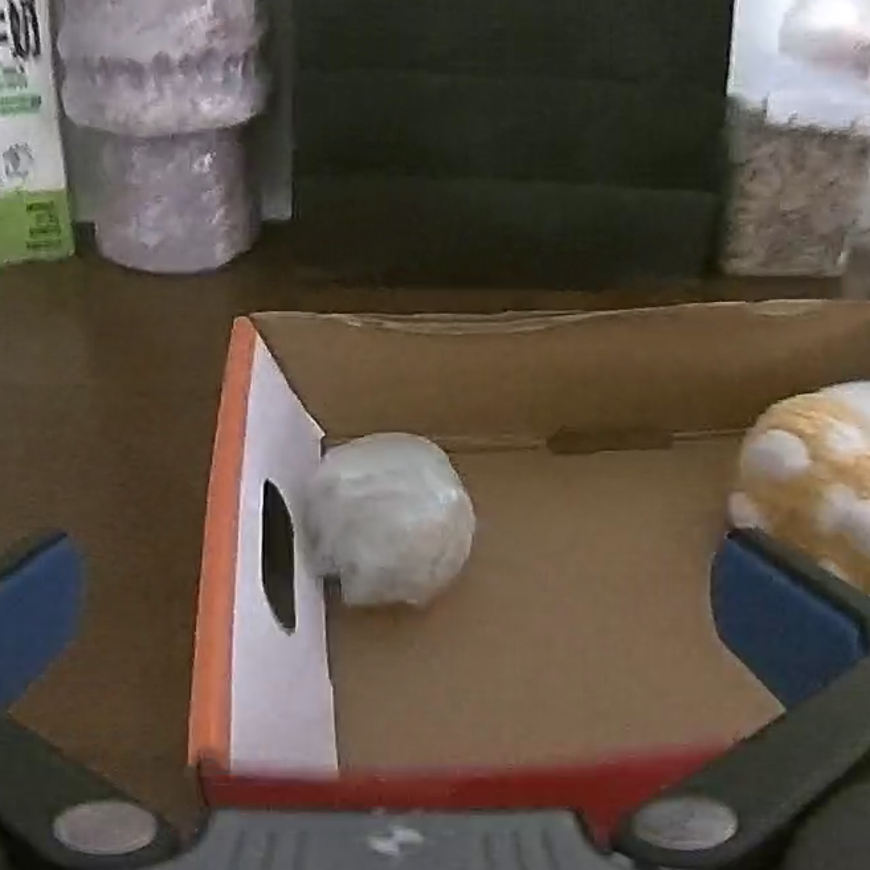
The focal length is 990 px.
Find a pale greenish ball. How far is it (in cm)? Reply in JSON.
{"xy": [387, 521], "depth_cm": 32.7}
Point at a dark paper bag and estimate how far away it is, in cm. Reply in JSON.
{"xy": [511, 1], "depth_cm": 53.1}
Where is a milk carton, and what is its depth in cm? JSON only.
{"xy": [3, 84], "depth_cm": 56.5}
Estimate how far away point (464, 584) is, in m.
0.363
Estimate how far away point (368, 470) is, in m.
0.341
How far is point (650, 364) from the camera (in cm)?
43.0
